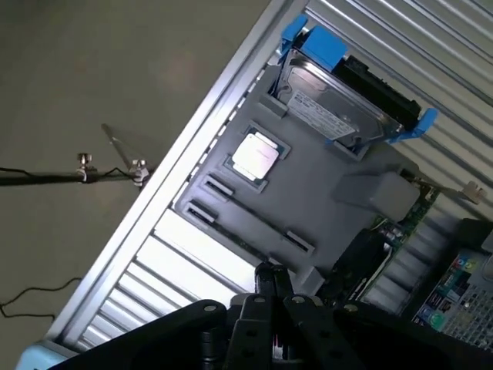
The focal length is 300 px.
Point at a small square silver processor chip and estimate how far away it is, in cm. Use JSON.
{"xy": [256, 156], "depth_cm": 33.8}
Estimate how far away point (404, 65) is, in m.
0.357
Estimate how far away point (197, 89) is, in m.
1.206
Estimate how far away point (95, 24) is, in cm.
120.3
